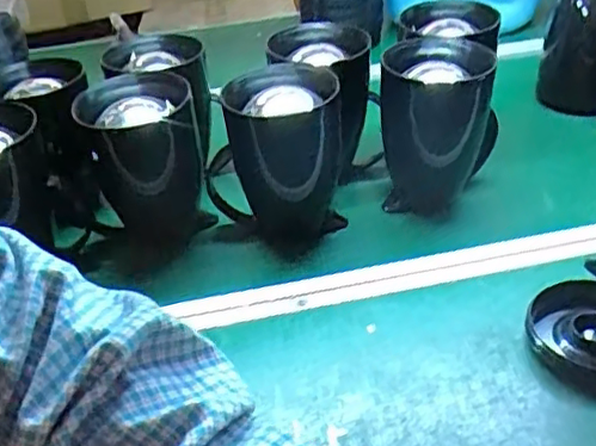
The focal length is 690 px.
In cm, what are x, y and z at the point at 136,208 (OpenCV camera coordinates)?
(-19.9, -1.8, 84.9)

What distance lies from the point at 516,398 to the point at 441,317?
0.121 m

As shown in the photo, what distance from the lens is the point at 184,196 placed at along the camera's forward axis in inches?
33.74

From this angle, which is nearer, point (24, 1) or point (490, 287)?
point (490, 287)

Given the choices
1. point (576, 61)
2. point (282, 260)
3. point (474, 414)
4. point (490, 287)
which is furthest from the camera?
point (576, 61)

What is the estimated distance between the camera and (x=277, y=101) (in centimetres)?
78.4

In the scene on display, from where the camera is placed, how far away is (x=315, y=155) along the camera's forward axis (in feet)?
2.591

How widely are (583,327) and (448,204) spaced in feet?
0.878

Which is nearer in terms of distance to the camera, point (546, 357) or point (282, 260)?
point (546, 357)

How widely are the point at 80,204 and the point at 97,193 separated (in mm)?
24

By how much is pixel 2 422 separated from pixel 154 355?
60mm

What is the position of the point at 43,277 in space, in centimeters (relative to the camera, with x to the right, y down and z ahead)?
(-10.2, 2.2, 27.6)

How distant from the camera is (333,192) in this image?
84.7cm

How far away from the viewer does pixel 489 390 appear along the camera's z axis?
0.637 m

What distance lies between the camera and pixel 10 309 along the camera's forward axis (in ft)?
0.865

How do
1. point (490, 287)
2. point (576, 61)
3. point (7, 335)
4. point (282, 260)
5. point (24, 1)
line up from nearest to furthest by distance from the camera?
point (7, 335)
point (490, 287)
point (282, 260)
point (576, 61)
point (24, 1)

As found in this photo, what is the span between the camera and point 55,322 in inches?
10.36

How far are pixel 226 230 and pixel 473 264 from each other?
0.302 meters

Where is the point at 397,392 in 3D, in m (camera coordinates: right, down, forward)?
(0.092, 0.157, 0.636)

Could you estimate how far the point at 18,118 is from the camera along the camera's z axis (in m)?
0.743

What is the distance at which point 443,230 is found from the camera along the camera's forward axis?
89.8 cm

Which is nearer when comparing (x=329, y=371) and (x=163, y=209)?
(x=329, y=371)

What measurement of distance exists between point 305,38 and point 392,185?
0.787ft
